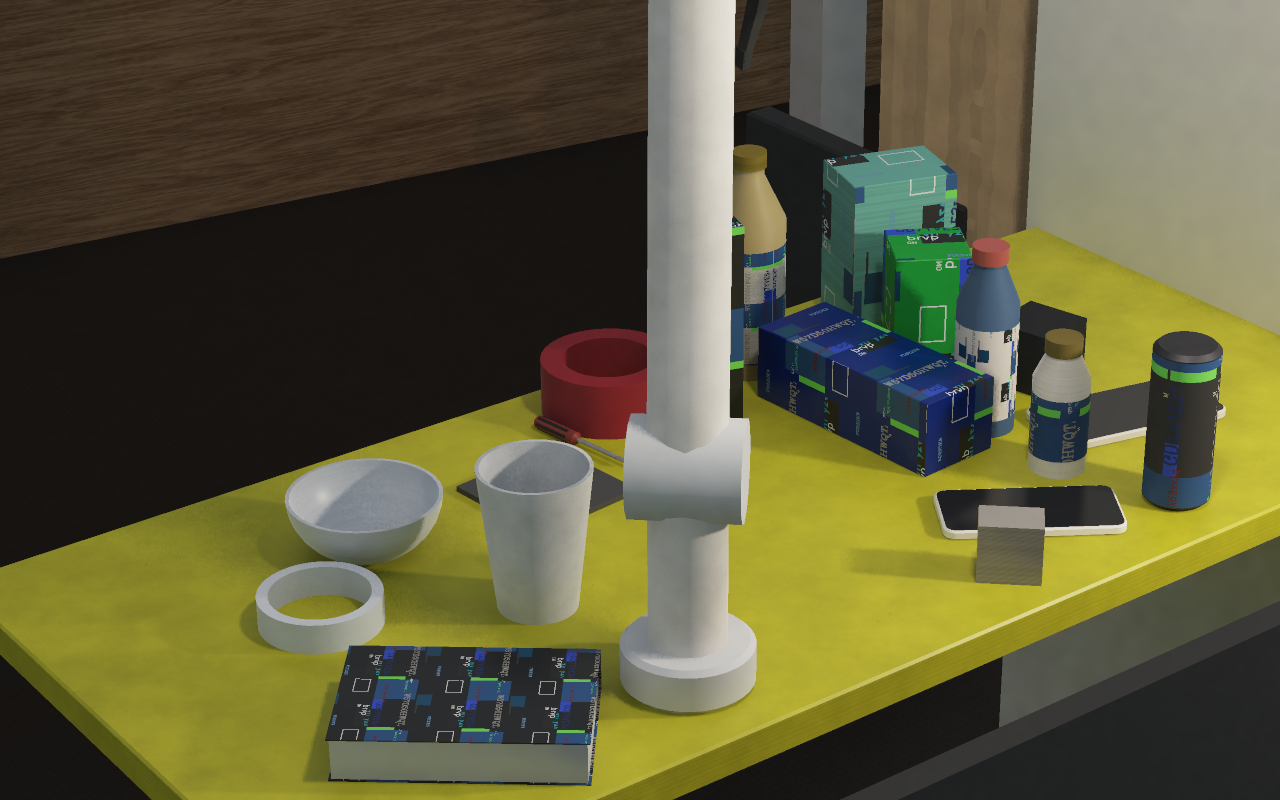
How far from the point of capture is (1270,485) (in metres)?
2.268

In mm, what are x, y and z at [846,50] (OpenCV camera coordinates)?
(364, -616, 5053)

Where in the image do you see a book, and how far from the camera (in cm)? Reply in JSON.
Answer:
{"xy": [466, 715], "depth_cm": 191.8}

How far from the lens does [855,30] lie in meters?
5.049

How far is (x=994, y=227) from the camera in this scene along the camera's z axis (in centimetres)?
375.2

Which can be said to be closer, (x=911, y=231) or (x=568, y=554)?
(x=568, y=554)

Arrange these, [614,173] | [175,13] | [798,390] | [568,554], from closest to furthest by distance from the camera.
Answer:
[568,554] < [798,390] < [175,13] < [614,173]

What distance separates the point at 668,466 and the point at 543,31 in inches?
141.25

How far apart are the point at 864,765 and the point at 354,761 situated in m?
1.789

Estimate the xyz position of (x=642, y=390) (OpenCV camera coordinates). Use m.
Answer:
(0.002, -0.008, 2.339)

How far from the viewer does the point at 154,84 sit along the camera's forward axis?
5.083m

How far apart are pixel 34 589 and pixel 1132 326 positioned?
994 millimetres

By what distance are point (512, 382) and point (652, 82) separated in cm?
278.6

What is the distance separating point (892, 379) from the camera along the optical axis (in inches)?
90.44

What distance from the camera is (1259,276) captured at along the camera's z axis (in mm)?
2518

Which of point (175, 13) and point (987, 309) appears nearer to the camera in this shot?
point (987, 309)

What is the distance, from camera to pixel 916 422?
7.455 ft

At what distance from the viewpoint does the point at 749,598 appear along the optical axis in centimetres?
211.8
